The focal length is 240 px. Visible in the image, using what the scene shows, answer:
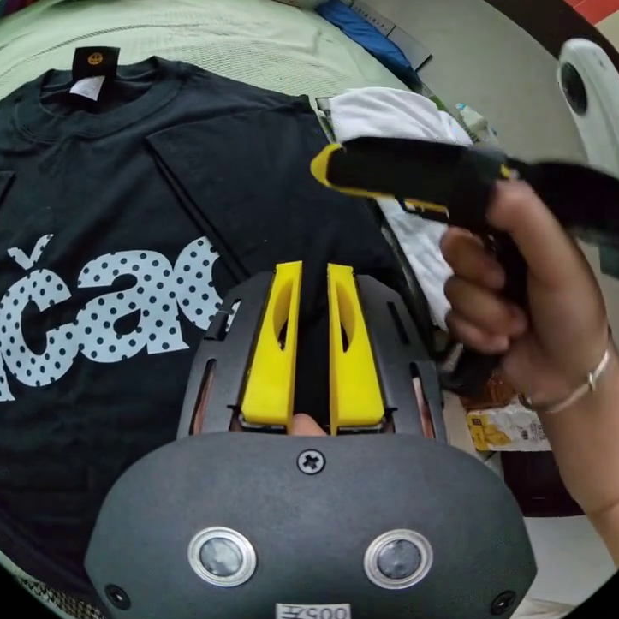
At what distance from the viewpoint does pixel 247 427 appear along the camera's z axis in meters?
0.07

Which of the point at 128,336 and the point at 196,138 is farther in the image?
the point at 196,138

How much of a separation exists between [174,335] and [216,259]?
66 mm

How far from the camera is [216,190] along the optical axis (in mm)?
182

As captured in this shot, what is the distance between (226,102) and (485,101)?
1.12 meters

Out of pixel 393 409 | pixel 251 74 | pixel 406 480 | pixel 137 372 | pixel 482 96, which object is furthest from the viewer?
pixel 482 96

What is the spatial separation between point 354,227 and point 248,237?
0.11 m

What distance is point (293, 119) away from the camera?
24.1 centimetres

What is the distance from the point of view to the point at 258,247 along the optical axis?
0.19 meters

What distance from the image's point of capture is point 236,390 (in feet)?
0.23

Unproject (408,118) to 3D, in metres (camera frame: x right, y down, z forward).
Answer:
(0.129, -0.243, 0.230)

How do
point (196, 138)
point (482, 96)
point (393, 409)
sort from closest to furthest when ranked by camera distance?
1. point (393, 409)
2. point (196, 138)
3. point (482, 96)

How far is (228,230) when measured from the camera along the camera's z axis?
0.597 ft

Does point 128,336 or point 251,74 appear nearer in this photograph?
point 128,336

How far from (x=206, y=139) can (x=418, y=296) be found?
268mm

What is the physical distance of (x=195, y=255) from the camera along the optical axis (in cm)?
17.1

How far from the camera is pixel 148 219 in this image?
156 mm

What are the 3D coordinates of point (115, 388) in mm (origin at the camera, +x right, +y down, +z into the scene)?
(-131, 57, 127)

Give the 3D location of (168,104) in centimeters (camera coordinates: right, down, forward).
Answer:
(-16.1, -22.0, 17.3)

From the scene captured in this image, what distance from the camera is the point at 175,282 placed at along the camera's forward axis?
16.2cm

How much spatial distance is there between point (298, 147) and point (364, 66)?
68.0 centimetres

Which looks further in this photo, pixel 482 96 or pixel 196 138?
pixel 482 96

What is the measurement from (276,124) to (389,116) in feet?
0.47
